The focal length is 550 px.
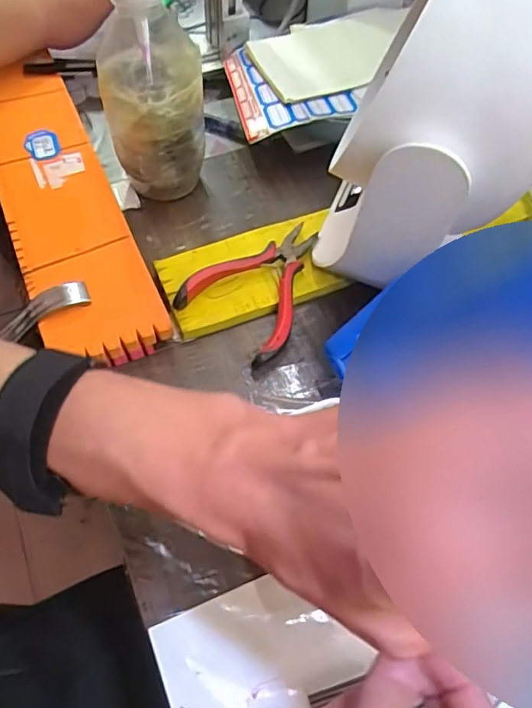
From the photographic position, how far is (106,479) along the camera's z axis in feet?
0.672

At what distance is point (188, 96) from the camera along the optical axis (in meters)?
0.378

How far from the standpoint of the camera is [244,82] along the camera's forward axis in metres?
0.471

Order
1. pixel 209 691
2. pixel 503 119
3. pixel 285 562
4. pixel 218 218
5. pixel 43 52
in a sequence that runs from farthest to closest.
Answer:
pixel 43 52 → pixel 218 218 → pixel 209 691 → pixel 503 119 → pixel 285 562

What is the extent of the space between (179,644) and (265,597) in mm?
51

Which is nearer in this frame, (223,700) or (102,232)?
(223,700)

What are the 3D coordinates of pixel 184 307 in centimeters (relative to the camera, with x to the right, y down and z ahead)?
(-5.6, -3.2, 37.8)

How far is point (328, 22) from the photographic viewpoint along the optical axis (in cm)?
51.6

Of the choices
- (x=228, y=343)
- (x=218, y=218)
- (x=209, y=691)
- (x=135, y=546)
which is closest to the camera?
(x=209, y=691)

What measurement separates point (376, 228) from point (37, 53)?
1.253 feet

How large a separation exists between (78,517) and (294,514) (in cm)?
91.8

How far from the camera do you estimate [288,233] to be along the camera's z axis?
0.409 metres

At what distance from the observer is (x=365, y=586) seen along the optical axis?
16.5cm

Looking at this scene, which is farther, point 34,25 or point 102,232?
point 34,25

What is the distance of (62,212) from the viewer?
410 mm

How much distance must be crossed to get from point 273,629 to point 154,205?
0.330 m

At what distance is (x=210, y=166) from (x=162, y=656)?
0.367m

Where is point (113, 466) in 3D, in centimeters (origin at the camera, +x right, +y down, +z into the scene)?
(-5.6, 4.2, 20.3)

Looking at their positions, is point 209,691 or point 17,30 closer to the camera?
point 209,691

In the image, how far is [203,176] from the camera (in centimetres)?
46.3

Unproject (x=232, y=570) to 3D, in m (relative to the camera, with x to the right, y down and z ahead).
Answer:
(-0.019, 0.122, 0.311)

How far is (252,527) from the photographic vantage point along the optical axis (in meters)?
0.195

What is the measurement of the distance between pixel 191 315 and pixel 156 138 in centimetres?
12.9
